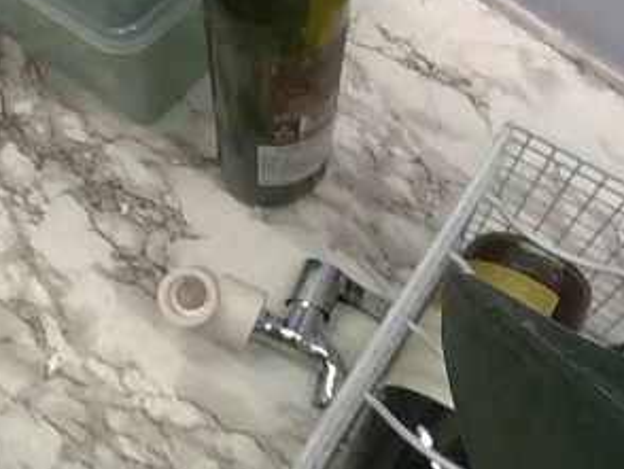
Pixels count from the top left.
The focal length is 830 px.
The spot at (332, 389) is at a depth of 47.8cm.
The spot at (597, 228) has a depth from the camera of 55.7cm.
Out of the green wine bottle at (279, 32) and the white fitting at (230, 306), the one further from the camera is the white fitting.
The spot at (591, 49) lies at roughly 62.1cm from the camera.
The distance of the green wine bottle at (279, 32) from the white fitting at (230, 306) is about 16.1cm.
